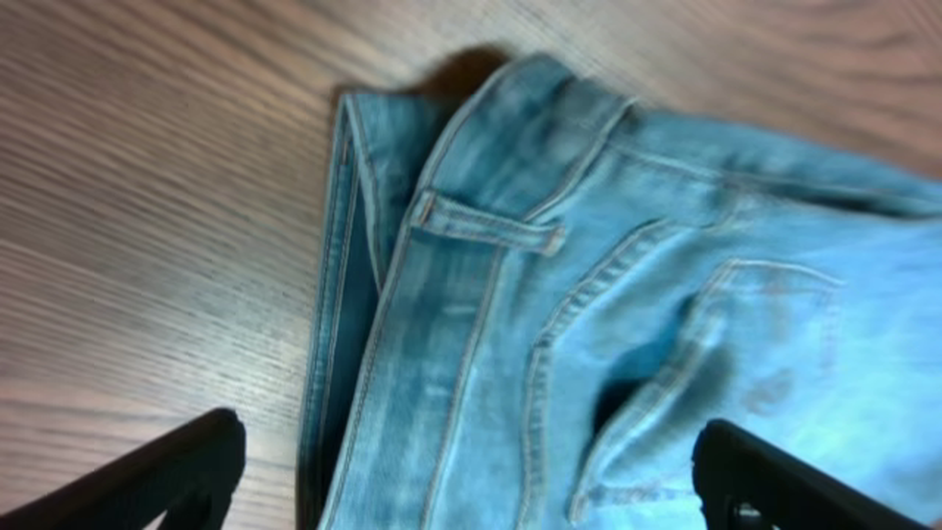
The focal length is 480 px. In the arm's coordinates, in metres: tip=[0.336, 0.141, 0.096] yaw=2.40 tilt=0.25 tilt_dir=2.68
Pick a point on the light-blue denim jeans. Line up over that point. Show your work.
Light-blue denim jeans: at (620, 271)
Where the gripper would land: (412, 270)
Gap right in the image: about 0.088 m
Gap up in the image: about -0.010 m
Image right, in the arm's axes = (cos(yaw), sin(yaw)) = (cos(2.40), sin(2.40)) = (-0.737, 0.675)
Image up, in the arm's axes = (-sin(yaw), cos(yaw)) = (-0.675, -0.737)
Move = gap right * image right + gap up * image up = 0.088 * (-0.737, 0.675) + (-0.010) * (-0.675, -0.737) = (-0.058, 0.067) m
Target = tip + move = (0.336, 0.141) + (-0.058, 0.067) = (0.278, 0.208) m
Distance to move = sqrt((-0.058)^2 + 0.067^2) = 0.089 m
Lined up before moving (within 0.02 m)? 0.089 >= 0.02, so no
